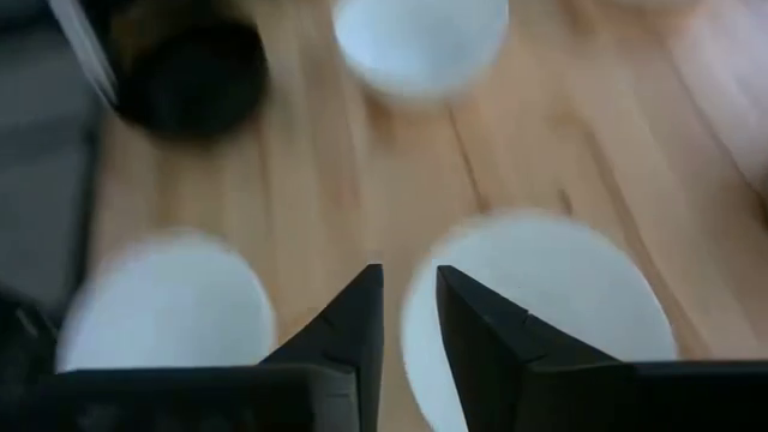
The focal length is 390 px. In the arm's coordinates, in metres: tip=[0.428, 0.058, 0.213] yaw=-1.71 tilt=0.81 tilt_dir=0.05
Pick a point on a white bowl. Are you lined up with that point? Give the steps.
White bowl: at (534, 256)
Spot straight below the gripper: (448, 351)
Error right in the picture ≈ 0.071 m
Error up in the picture ≈ 0.067 m
Picture right, in the arm's axes = (cos(yaw), sin(yaw)) = (cos(-1.71), sin(-1.71)) = (-0.139, -0.990)
Picture up, in the arm's axes = (-sin(yaw), cos(yaw)) = (0.990, -0.139)
Move = error right × picture right + error up × picture up = 0.071 × (-0.139, -0.990) + 0.067 × (0.990, -0.139) = (0.056, -0.080) m
Target = tip + move = (0.428, 0.058) + (0.056, -0.080) = (0.484, -0.022) m
Length of the move = √(0.056² + (-0.080)²) = 0.098 m
Lined up (within 0.02 m)? 0.098 ≥ 0.02, so no
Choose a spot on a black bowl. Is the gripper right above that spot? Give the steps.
Black bowl: at (193, 83)
Spot straight below the gripper: (448, 351)
Error right in the picture ≈ -0.258 m
Error up in the picture ≈ 0.280 m
Picture right, in the arm's axes = (cos(yaw), sin(yaw)) = (cos(-1.71), sin(-1.71)) = (-0.139, -0.990)
Picture up, in the arm's axes = (-sin(yaw), cos(yaw)) = (0.990, -0.139)
Move = error right × picture right + error up × picture up = -0.258 × (-0.139, -0.990) + 0.280 × (0.990, -0.139) = (0.313, 0.216) m
Target = tip + move = (0.428, 0.058) + (0.313, 0.216) = (0.741, 0.274) m
Length of the move = √(0.313² + 0.216²) = 0.380 m
Lined up (within 0.02 m)? 0.380 ≥ 0.02, so no
